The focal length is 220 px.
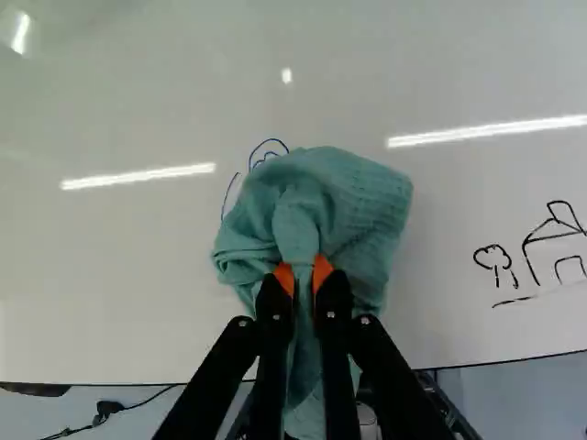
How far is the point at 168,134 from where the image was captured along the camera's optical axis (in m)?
0.246

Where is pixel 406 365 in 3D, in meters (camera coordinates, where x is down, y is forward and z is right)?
(0.063, 0.099, 0.048)

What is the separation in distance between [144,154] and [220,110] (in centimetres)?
10.0

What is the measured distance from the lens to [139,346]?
0.740 feet

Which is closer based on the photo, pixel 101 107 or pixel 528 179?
pixel 528 179

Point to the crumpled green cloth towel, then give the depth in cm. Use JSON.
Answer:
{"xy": [353, 206], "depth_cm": 15.3}

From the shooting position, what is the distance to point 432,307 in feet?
0.649

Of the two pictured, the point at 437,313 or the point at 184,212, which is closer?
the point at 437,313

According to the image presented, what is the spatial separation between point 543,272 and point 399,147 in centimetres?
17.2

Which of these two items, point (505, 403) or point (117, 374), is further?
point (505, 403)

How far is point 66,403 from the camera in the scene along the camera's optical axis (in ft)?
3.379

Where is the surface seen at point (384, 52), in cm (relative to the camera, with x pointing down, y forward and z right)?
(-18.3, 22.6, 8.7)

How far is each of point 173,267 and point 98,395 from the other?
1.388 m

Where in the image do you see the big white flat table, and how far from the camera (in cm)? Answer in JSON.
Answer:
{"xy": [138, 276], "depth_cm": 23.3}

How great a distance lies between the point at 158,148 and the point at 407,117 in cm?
27.0

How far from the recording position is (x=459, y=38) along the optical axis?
0.219 m

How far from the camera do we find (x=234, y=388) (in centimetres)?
10.9

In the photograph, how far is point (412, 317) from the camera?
0.199 metres

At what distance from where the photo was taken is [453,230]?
0.202 meters
